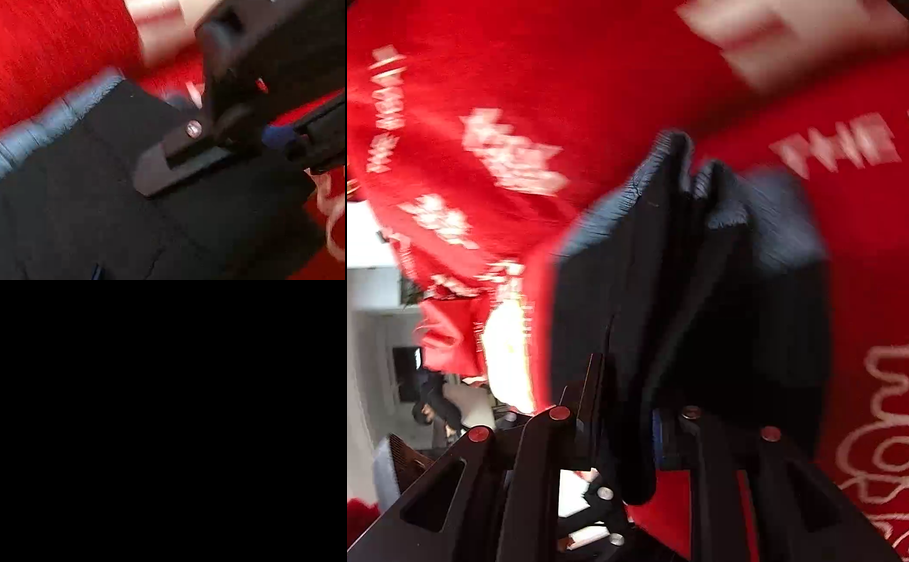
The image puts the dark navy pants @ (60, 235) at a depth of 133 millimeters.
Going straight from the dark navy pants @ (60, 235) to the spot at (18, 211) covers 39 millimeters.
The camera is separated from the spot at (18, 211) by 150 millimeters.
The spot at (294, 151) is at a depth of 125 millimeters.
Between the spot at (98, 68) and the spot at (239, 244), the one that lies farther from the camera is the spot at (98, 68).
